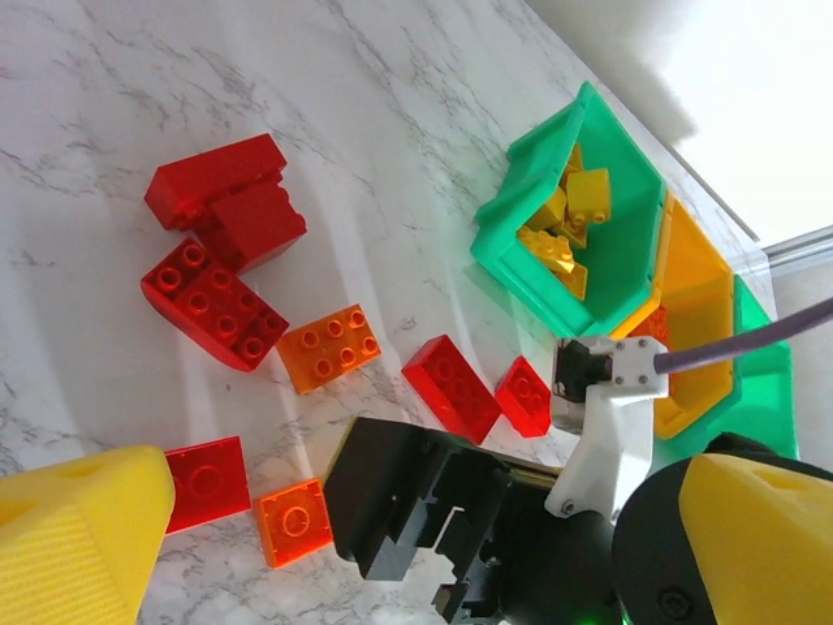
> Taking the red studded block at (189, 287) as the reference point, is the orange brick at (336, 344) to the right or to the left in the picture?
Right.
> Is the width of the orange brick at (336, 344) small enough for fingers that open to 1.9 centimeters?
No.
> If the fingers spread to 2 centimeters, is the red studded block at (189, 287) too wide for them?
Yes.
